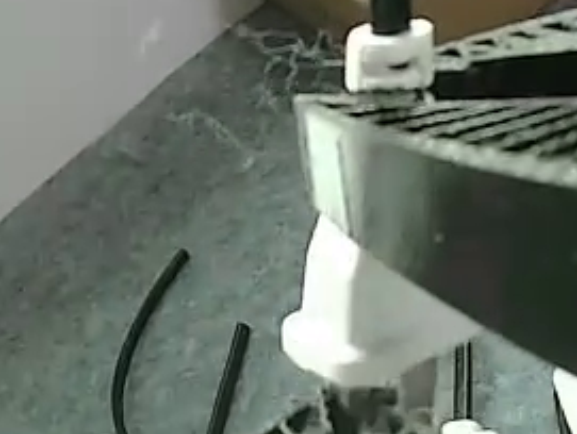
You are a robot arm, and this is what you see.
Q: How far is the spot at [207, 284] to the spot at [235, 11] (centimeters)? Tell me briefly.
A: A string stretched from the spot at [207, 284] to the spot at [235, 11] would measure 17.6 cm.
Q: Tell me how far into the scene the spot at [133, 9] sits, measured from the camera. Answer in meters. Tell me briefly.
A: The distance between the lens and the spot at [133, 9] is 0.467 m.
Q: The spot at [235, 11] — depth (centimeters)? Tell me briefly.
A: The spot at [235, 11] has a depth from the camera of 49.5 cm.
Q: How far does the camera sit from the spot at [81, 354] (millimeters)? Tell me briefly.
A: Measured from the camera, the spot at [81, 354] is 383 mm away.
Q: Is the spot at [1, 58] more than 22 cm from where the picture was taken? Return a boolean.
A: true
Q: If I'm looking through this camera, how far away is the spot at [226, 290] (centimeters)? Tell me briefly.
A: The spot at [226, 290] is at a depth of 36.9 cm.
